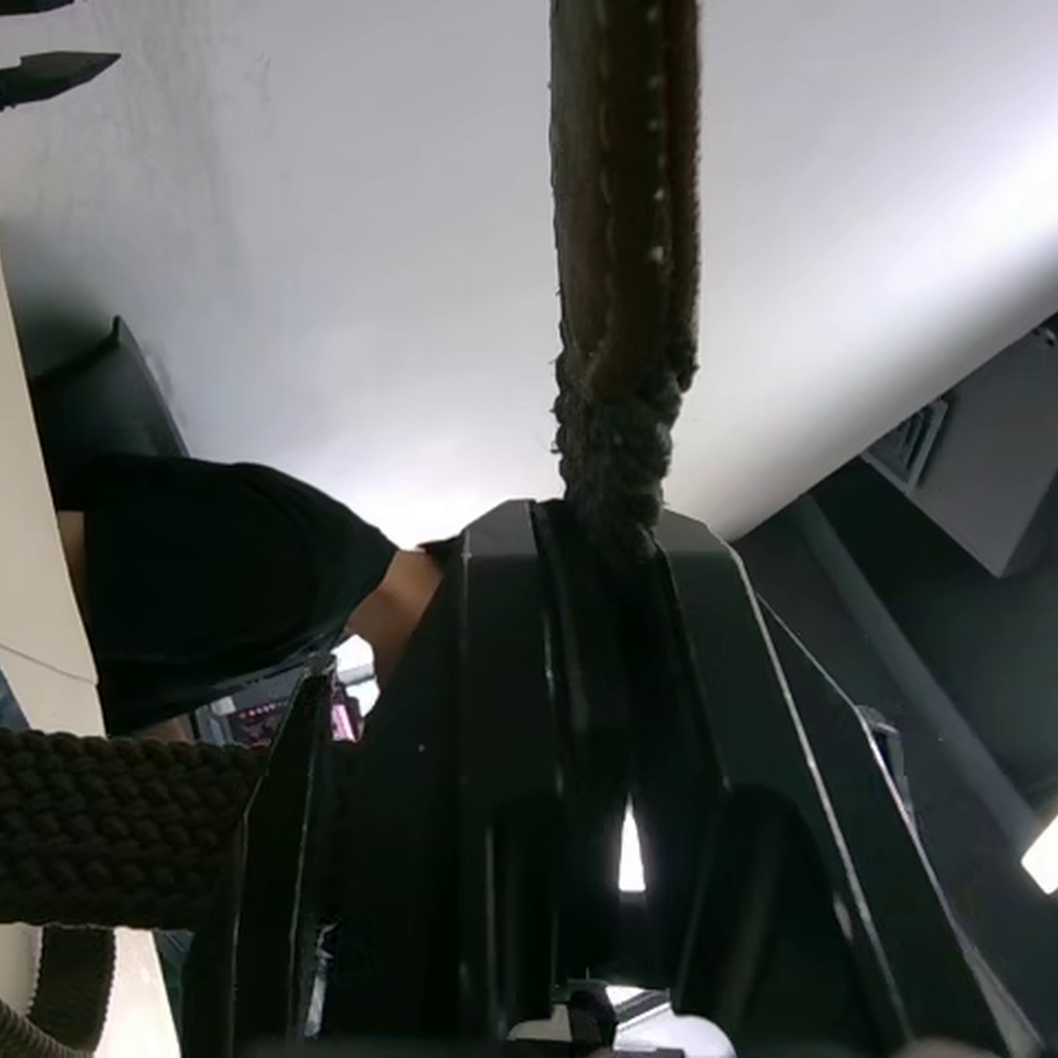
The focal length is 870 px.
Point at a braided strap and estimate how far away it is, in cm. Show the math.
Location: (34, 827)
Opposite edges: (35, 923), (37, 733)
Size in pixels = √((37 - 35)² + (923 - 733)²) = 190 px
True size ≈ 2.0 cm
Depth = focal length · true size / size in pixels = 870 · 2.0 / 190 = 9.2 cm
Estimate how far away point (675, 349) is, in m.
0.07
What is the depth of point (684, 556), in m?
0.07
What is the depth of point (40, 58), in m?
0.52
